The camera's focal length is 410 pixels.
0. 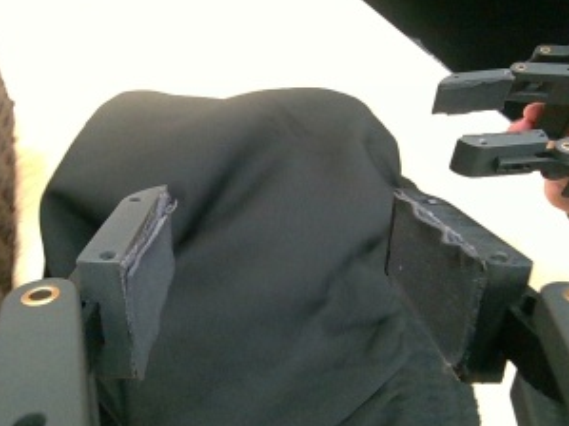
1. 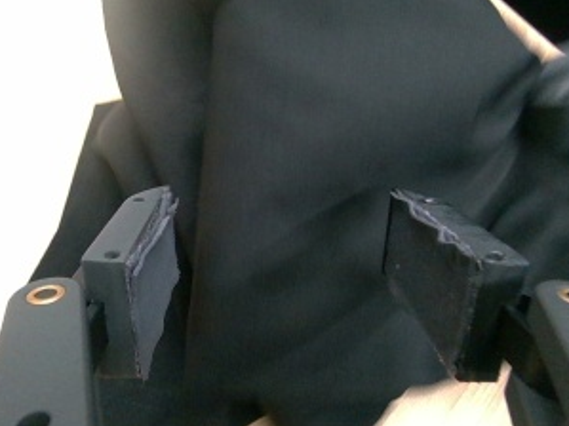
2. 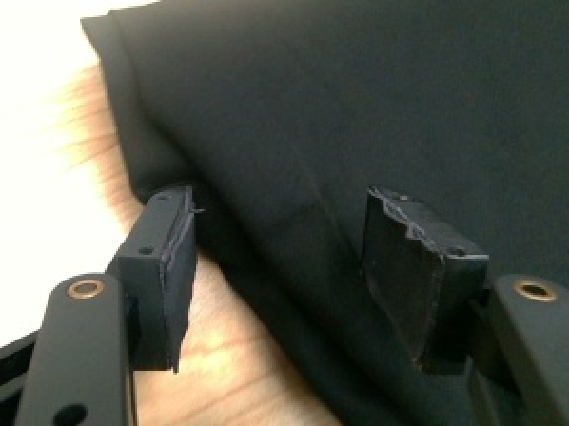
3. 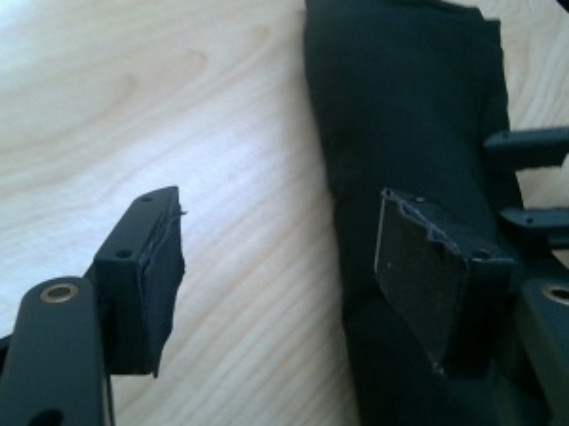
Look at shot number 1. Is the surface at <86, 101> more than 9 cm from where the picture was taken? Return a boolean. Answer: True
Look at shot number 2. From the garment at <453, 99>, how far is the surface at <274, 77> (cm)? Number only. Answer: 7.9
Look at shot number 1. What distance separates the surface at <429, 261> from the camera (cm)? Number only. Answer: 9.2
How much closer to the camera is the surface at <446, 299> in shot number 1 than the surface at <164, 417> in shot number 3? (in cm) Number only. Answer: 5.8
